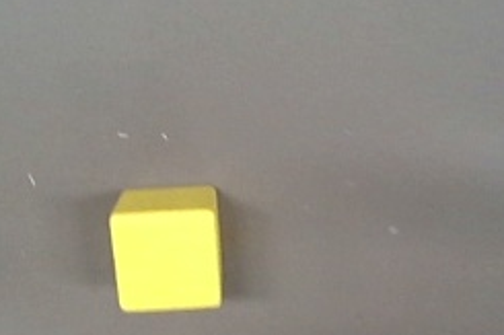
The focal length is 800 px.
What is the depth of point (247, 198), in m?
0.419
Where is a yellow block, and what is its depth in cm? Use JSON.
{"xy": [161, 229], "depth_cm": 37.2}
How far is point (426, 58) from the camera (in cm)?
39.6
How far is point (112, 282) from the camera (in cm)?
43.4
